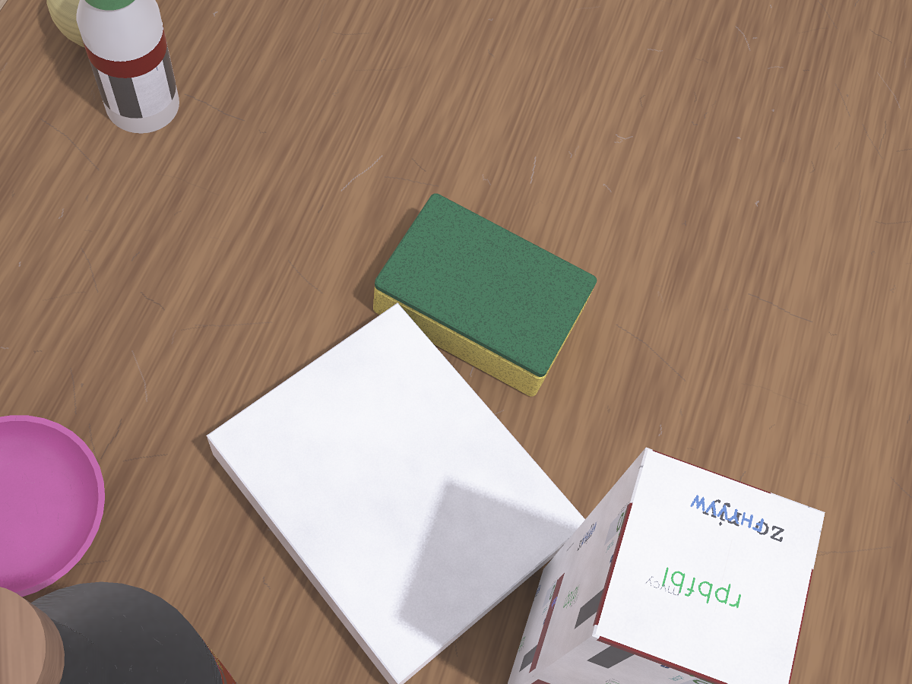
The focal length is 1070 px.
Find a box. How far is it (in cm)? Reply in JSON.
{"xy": [395, 492], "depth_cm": 52.4}
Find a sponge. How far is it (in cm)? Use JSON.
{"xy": [484, 292], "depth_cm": 56.9}
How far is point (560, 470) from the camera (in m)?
0.571
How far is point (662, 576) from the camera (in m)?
0.347
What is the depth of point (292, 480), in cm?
52.1
